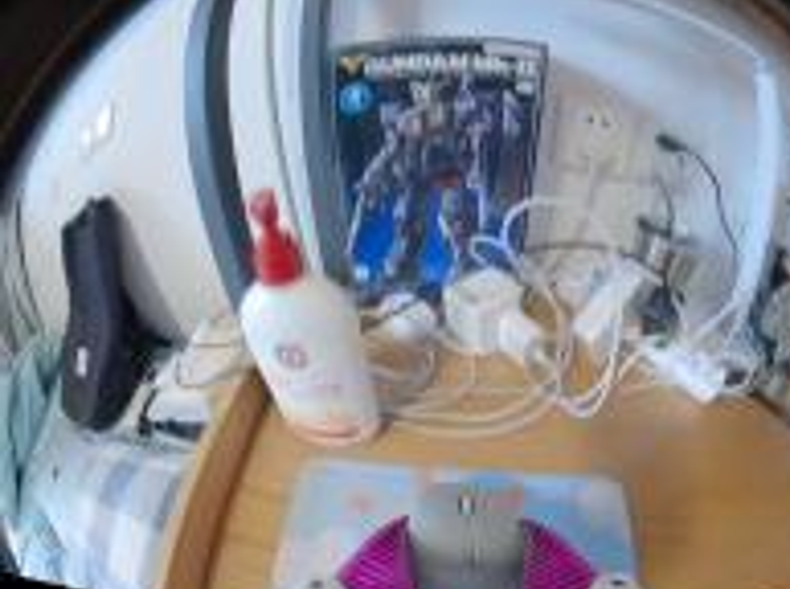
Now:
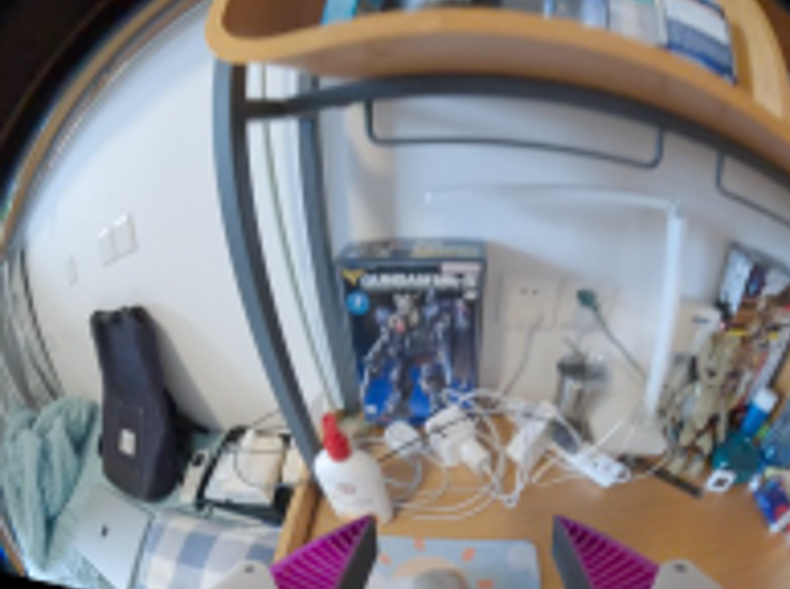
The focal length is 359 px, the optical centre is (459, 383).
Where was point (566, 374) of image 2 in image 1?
[651, 232]
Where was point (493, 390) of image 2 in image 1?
[538, 263]
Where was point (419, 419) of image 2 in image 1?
[433, 287]
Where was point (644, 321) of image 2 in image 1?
[731, 196]
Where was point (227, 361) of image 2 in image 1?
[189, 242]
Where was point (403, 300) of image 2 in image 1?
[423, 90]
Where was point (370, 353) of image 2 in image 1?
[366, 175]
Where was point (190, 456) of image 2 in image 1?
[143, 372]
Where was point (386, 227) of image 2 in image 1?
[406, 32]
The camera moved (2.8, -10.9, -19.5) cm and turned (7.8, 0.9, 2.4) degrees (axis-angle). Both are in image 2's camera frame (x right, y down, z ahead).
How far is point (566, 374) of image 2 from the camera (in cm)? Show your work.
In image 1: (651, 232)
Lens distortion: too large to triangulate
Depth ≈ 52.8 cm
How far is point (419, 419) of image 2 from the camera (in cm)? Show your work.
In image 1: (433, 287)
Lens distortion: small
Without the rotation = (433, 287) rotated by (-7.8, -0.9, -2.4) degrees = (425, 339)
Parallax in y = 339 − 419 = -80 px
Pixels from centre = 339 − 383 = -44 px
Depth = (focal length × move down − pixels from centre × move ahead) ÷ parallax = (359 × (-10.9) − (-44) × (-19.5)) ÷ (-80) = (-3913.1 − 858) ÷ (-80) = -4771.1 ÷ (-80) = 59.6 cm
